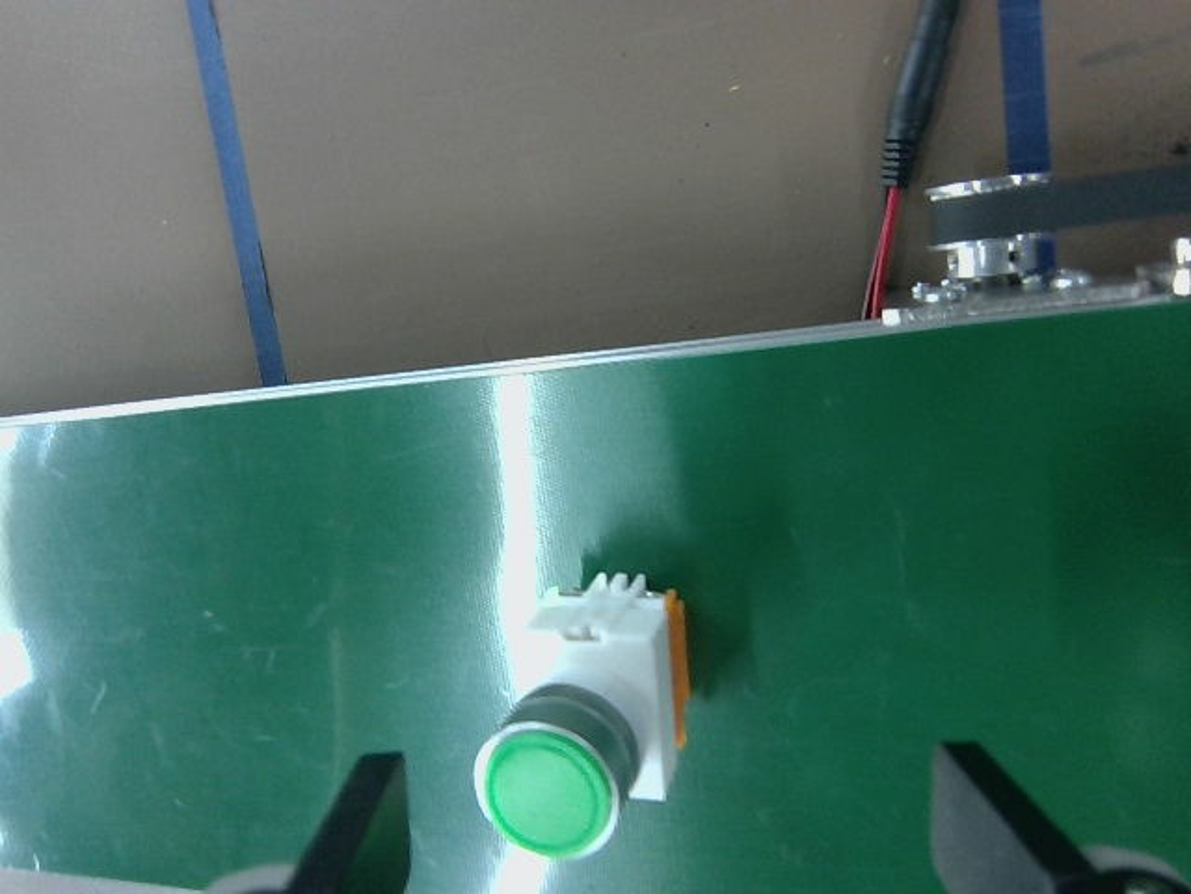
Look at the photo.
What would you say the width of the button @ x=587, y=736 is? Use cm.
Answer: Around 3.7 centimetres
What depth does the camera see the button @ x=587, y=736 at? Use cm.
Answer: Around 17.2 centimetres
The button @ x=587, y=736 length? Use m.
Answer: Around 0.061 metres
